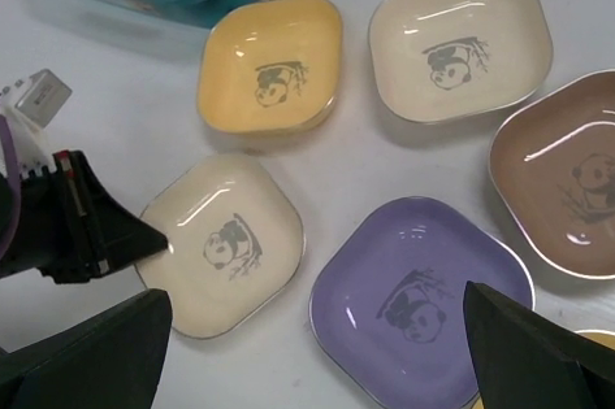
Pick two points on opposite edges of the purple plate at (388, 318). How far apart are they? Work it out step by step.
Actual span ≈ 14.5 cm
Opposite edges: (360, 386), (475, 227)
Apparent span = √((475 − 360)² + (386 − 227)²) = 196 px
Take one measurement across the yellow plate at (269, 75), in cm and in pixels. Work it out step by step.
Actual span ≈ 13.5 cm
Opposite edges: (202, 64), (340, 64)
Apparent span = 340 − 202 = 138 px
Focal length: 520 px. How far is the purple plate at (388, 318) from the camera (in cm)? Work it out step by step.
Depth = focal length × actual span / apparent span = 520 × 14.5 / 196 = 38.5 cm
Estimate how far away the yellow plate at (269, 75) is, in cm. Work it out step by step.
Depth = focal length × actual span / apparent span = 520 × 13.5 / 138 = 50.9 cm
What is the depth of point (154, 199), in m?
0.50
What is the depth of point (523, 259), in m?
0.39
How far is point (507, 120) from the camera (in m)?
0.39
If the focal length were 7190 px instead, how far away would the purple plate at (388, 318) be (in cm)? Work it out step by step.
Depth = focal length × actual span / apparent span = 7190 × 14.5 / 196 = 531.9 cm
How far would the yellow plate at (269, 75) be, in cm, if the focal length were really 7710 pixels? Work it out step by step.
Depth = focal length × actual span / apparent span = 7710 × 13.5 / 138 = 754.2 cm
